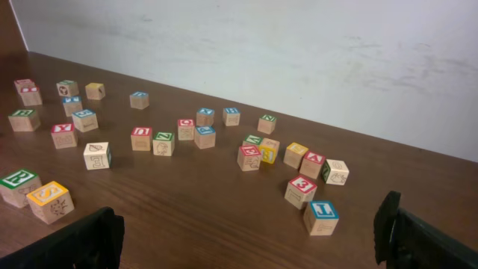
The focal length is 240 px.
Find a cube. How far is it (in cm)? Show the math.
Position in the image: (20, 182)
Edge pixels: (13, 172), (28, 203)
Size in the image = sqrt((28 - 13)**2 + (203 - 172)**2) = 34 px
Real size ~ 4.2 cm
Depth = focal length * real size / size in the image = 240 * 4.2 / 34 = 29.6 cm
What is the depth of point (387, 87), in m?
0.524
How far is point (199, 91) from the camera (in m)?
0.693
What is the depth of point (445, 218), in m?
0.359
